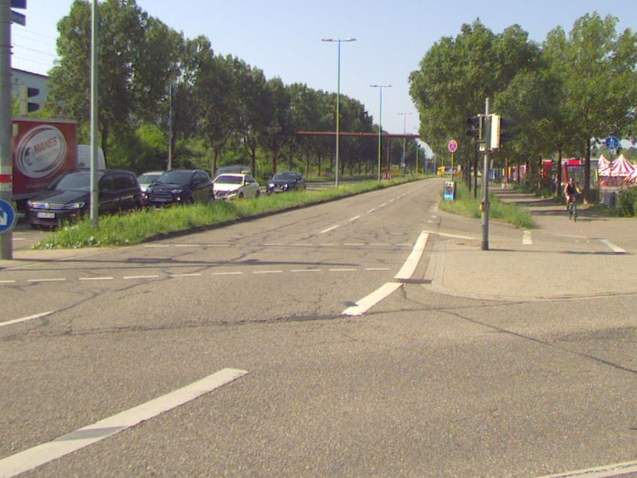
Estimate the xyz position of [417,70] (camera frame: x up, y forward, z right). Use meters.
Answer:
(7.66, 35.02, 4.68)

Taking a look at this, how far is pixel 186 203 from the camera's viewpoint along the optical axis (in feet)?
74.5

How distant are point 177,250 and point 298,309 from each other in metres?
6.90

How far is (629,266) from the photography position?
46.8 feet

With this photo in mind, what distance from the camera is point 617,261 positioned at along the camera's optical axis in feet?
49.6

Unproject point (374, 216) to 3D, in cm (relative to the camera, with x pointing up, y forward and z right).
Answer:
(83, 2833, 211)

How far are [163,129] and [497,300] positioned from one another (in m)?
52.5

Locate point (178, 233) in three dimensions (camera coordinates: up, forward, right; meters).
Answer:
(0.13, 18.77, -3.53)

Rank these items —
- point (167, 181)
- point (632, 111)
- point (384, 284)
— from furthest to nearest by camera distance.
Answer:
1. point (632, 111)
2. point (167, 181)
3. point (384, 284)

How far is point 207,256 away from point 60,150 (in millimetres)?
11262

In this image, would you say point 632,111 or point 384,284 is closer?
point 384,284

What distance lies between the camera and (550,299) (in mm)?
10143

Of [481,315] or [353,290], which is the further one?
[353,290]

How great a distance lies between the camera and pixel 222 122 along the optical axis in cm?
6271

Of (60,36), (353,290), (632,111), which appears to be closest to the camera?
(353,290)

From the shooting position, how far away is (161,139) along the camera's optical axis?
71658 millimetres

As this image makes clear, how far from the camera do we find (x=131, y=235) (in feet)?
55.2

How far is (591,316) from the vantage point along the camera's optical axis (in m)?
8.81

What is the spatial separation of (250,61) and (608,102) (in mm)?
40353

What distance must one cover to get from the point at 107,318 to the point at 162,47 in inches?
1688

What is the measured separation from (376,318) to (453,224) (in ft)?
60.0

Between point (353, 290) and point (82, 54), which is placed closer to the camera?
point (353, 290)

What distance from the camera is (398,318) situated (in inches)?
332
